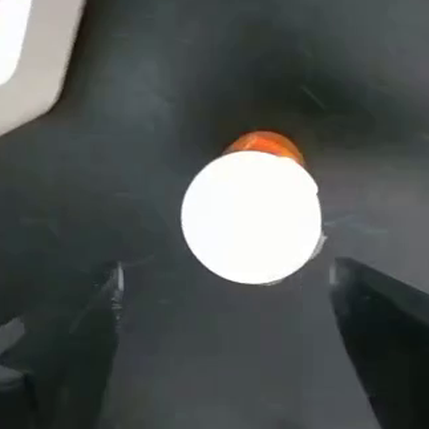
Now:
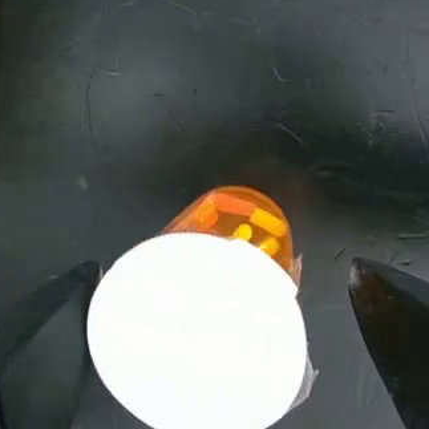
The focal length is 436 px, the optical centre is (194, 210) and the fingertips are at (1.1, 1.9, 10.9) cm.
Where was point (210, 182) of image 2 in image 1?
[248, 127]
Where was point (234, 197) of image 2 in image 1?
[267, 137]
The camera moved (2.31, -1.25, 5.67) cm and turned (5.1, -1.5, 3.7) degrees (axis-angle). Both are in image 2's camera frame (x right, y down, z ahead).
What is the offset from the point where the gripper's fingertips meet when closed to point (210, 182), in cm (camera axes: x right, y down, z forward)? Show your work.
Same point in image 1: (248, 127)
Lens distortion: small
With the camera's turn undone = (248, 127) rotated by (-5.1, 1.5, -3.7) degrees = (255, 163)
Shift in x = 255 - 210 = 45 px
Pixels from centre = 255 - 194 = 61 px
Depth = (focal length * move right - pixels from centre * move ahead) / shift = (436 * 2.31 - 61 * 5.67) / 45 = (1007.16 - 345.87) / 45 = 661.29 / 45 = 14.7 cm
Right of the camera = (x - centre x) * depth / focal length = (210 - 194) * 14.7 / 436 = 0.5 cm
Down from the camera = (y - centre y) * depth / focal length = (182 - 210) * 14.7 / 436 = -0.9 cm
Offset = (right, down, depth) - fingertips = (0.5, -0.9, 14.7) - (1.1, 1.9, 10.9) = (-0.6, -2.8, 3.8) cm
Between the fingers? no
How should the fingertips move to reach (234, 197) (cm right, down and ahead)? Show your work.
Same point in image 1: (267, 137)
Lens distortion: small
With the camera's turn undone = (267, 137) rotated by (-5.1, 1.5, -3.7) degrees = (274, 171)
Shift in x = 274 - 234 = 40 px
Pixels from centre = 274 - 194 = 80 px
Depth = (focal length * move right - pixels from centre * move ahead) / shift = (436 * 2.31 - 80 * 5.67) / 40 = (1007.16 - 453.6) / 40 = 553.56 / 40 = 13.8 cm
Right of the camera = (x - centre x) * depth / focal length = (234 - 194) * 13.8 / 436 = 1.3 cm
Down from the camera = (y - centre y) * depth / focal length = (197 - 210) * 13.8 / 436 = -0.4 cm
Offset = (right, down, depth) - fingertips = (1.3, -0.4, 13.8) - (1.1, 1.9, 10.9) = (0.2, -2.3, 2.9) cm
Between the fingers? no
